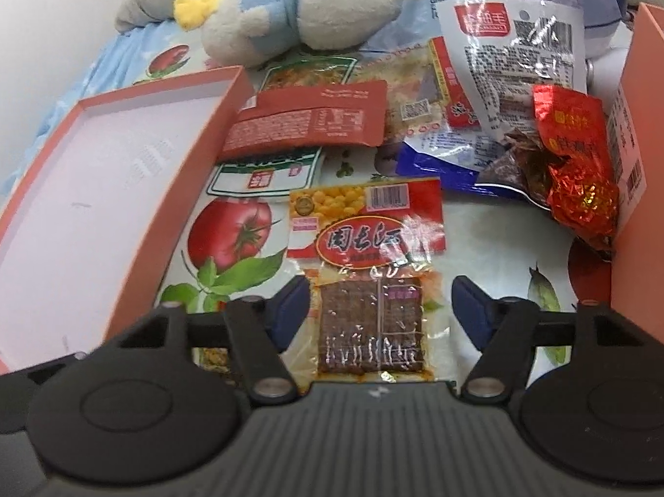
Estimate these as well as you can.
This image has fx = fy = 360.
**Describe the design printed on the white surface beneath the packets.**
It is printed with red tomatoes and green leaves.

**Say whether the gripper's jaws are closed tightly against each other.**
No, the jaws are spread apart with a gap between them.

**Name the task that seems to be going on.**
Picking up a snack packet, perhaps to sort or box it.

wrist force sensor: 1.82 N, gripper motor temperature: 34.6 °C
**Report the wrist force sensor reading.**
1.82 N

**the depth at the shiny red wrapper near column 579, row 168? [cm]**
17.0 cm, roughly.

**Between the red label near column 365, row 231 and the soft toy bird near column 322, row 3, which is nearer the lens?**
Should be the red label.

